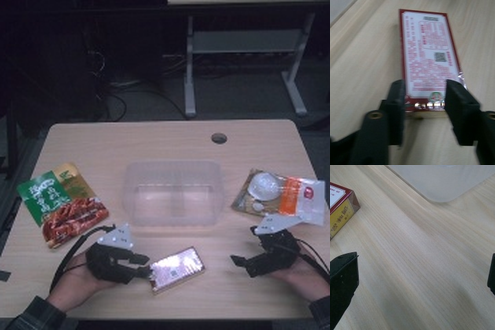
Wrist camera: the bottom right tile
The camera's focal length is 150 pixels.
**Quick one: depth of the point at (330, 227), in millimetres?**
139 mm

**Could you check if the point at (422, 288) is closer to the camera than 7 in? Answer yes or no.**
Yes

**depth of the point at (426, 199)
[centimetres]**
17.3 cm

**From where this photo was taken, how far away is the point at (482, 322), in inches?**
4.3 in

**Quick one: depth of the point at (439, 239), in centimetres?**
14.6 cm

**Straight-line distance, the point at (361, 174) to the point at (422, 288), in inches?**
6.8 in

